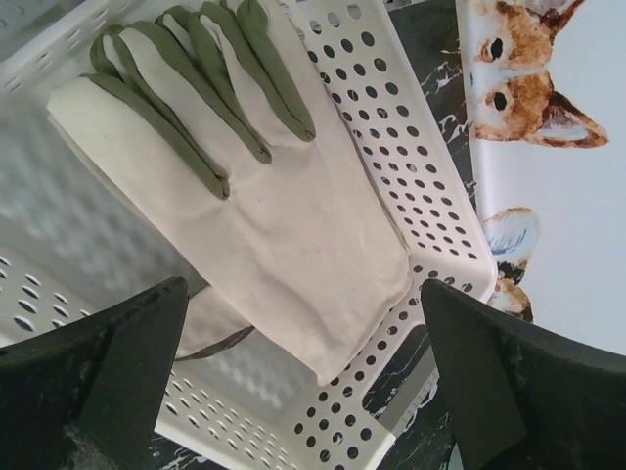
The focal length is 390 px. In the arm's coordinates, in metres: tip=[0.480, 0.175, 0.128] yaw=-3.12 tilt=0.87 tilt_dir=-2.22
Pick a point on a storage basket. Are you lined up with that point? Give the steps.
Storage basket: pixel (246, 406)
Where the gripper would land if it went straight down: (219, 245)
Gap right in the picture ≈ 0.029 m
Gap up in the picture ≈ -0.135 m
Picture right, in the arm's axes = (cos(yaw), sin(yaw)) = (cos(-3.12), sin(-3.12)) = (-1.000, -0.022)
Picture up, in the arm's axes = (-sin(yaw), cos(yaw)) = (0.022, -1.000)
Move = gap right · picture right + gap up · picture up = 0.029 · (-1.000, -0.022) + (-0.135) · (0.022, -1.000) = (-0.032, 0.134) m
Target = tip + move = (0.480, 0.175) + (-0.032, 0.134) = (0.448, 0.309) m
Length of the move = √((-0.032)² + 0.134²) = 0.138 m
Lined up (within 0.02 m)? 0.138 ≥ 0.02, so no
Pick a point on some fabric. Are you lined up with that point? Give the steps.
Fabric: pixel (300, 252)
Where the gripper would land if it went straight down: (219, 245)
Gap right in the picture ≈ 0.058 m
Gap up in the picture ≈ -0.013 m
Picture right, in the arm's axes = (cos(yaw), sin(yaw)) = (cos(-3.12), sin(-3.12)) = (-1.000, -0.022)
Picture up, in the arm's axes = (-sin(yaw), cos(yaw)) = (0.022, -1.000)
Move = gap right · picture right + gap up · picture up = 0.058 · (-1.000, -0.022) + (-0.013) · (0.022, -1.000) = (-0.058, 0.012) m
Target = tip + move = (0.480, 0.175) + (-0.058, 0.012) = (0.422, 0.187) m
Length of the move = √((-0.058)² + 0.012²) = 0.059 m
Lined up (within 0.02 m)? 0.059 ≥ 0.02, so no
